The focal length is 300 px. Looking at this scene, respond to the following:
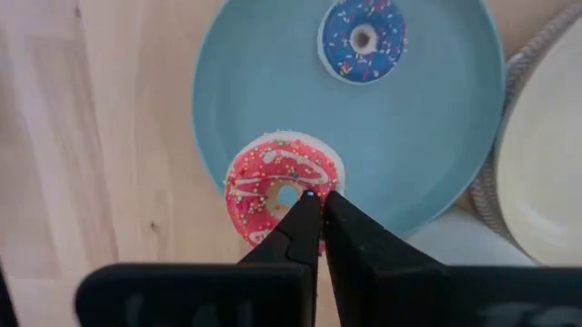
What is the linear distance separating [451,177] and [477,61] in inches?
2.87

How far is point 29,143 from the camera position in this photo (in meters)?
0.190

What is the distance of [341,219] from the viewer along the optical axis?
8.3cm

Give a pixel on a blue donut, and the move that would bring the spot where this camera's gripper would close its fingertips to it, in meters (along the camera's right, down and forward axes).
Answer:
(363, 38), offset (0.029, -0.085, 0.048)

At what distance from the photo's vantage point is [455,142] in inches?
7.45

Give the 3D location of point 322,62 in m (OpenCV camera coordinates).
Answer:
(0.018, -0.056, 0.162)

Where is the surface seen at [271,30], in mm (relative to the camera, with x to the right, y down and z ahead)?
(-10, -75, 165)

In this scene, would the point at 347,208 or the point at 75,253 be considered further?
the point at 75,253

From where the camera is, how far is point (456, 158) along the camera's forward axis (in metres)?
0.191

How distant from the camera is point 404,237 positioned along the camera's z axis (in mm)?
201

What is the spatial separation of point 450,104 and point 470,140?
26mm

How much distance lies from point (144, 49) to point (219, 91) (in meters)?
0.051

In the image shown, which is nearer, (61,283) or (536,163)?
(536,163)

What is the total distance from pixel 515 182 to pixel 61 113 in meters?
0.289

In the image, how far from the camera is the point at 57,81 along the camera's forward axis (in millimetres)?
178

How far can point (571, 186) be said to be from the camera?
7.91 inches

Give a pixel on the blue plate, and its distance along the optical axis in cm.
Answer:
(436,144), 19.1 cm

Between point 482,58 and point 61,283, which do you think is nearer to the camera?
point 482,58

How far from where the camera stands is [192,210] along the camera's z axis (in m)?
0.208
